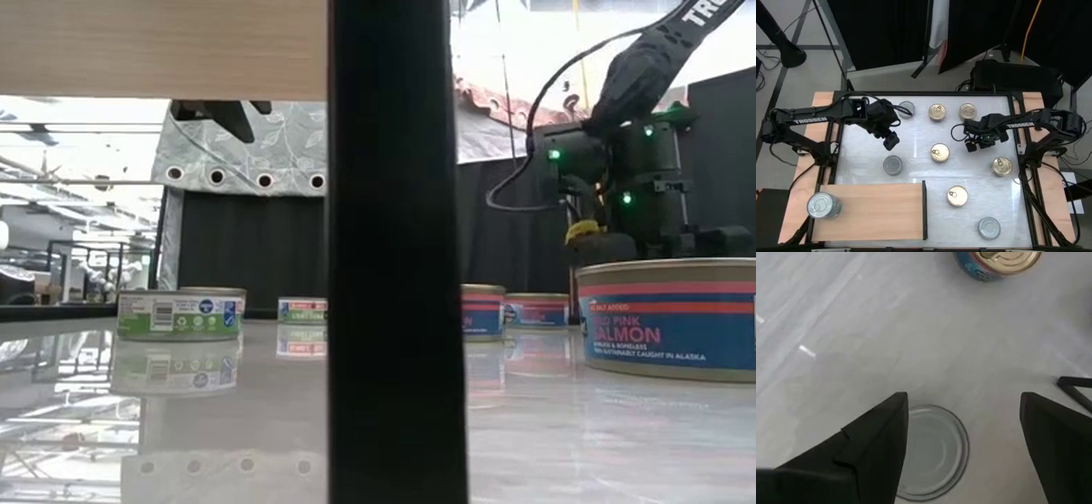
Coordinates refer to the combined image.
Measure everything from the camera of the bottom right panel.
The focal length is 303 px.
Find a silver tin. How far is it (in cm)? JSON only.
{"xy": [930, 463], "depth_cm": 26.6}
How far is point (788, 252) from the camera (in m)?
0.26
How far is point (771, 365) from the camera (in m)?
0.26
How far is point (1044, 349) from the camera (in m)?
0.35
